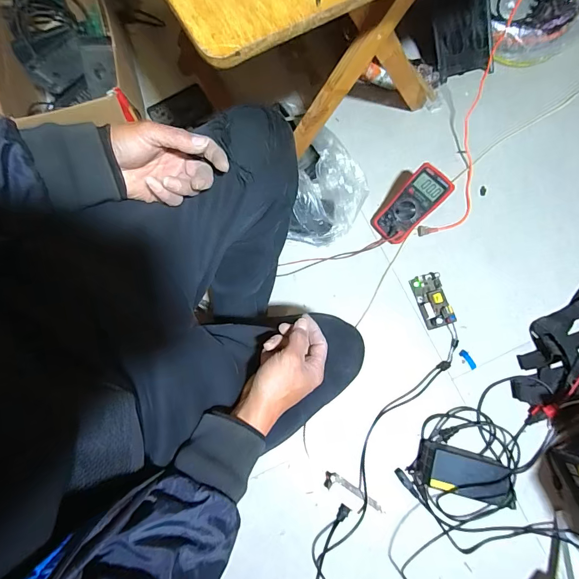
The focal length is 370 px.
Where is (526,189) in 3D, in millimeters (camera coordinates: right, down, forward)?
(613, -257, 950)

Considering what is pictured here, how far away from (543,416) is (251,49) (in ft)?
2.95

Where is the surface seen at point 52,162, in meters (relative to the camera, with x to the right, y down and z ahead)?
(-0.244, -0.131, 0.378)

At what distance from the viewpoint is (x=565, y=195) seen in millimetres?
950

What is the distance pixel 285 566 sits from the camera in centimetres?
75.8

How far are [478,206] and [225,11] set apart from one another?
769mm

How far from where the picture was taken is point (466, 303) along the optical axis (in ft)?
2.86

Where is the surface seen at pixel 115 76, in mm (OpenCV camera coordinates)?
(-415, -507, 874)

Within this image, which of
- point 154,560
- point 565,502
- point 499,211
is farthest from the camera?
point 499,211

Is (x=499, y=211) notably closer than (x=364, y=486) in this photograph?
No

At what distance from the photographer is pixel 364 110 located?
100.1 cm

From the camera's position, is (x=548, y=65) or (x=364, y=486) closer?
(x=364, y=486)

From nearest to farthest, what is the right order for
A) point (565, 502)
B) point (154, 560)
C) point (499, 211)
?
point (154, 560)
point (565, 502)
point (499, 211)

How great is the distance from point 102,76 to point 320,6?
69.3 centimetres

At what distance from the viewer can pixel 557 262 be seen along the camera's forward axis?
89.1cm

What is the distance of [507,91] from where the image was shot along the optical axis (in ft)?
3.25

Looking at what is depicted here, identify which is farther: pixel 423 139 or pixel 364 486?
pixel 423 139

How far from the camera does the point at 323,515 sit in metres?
0.78

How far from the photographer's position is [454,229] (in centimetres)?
91.0

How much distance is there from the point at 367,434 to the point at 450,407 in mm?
196

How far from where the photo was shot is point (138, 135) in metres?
0.38

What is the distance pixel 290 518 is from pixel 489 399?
20.04 inches

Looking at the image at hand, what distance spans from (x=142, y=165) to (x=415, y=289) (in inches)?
26.41
